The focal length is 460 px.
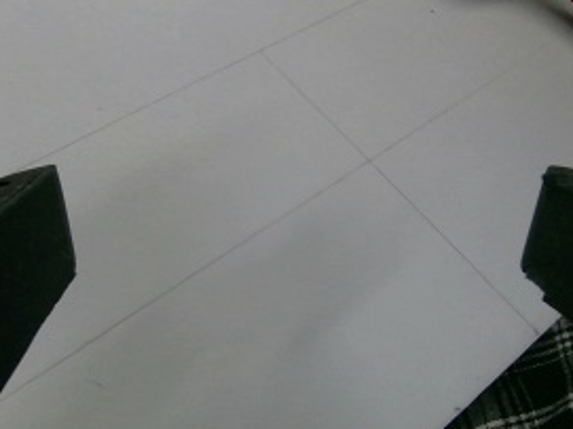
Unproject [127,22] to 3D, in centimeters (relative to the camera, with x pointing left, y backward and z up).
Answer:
(9.3, -26.6, 11.3)

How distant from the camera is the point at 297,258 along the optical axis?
0.666 ft

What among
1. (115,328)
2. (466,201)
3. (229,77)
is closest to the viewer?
(115,328)

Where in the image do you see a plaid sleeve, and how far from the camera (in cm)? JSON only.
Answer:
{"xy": [561, 415], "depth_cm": 18.2}

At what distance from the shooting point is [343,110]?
0.246 metres

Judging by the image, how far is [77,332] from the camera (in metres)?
0.180

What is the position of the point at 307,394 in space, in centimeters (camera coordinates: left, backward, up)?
(-0.8, -17.6, -7.0)

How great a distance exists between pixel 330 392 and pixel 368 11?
224 mm

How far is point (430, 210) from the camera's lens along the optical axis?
22.0cm

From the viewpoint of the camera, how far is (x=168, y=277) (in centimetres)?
19.4

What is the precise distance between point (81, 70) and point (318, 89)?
129 millimetres

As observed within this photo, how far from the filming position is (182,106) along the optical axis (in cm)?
23.9

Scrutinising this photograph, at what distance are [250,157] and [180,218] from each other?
4.7 cm

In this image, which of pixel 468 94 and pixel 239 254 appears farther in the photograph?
pixel 468 94

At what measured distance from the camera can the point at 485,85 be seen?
0.262 metres

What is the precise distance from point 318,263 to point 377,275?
26 millimetres

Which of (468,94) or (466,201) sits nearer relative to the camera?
(466,201)

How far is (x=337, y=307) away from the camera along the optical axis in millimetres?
194
